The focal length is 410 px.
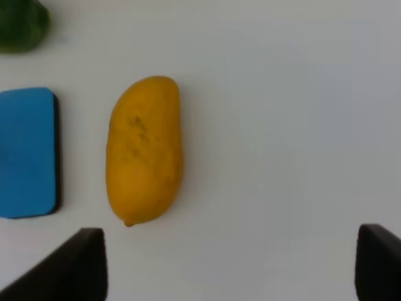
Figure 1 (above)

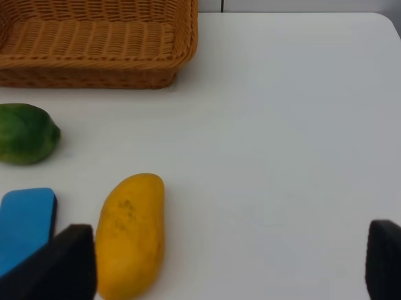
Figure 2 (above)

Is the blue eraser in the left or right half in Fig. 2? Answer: left
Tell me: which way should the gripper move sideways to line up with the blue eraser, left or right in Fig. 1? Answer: left
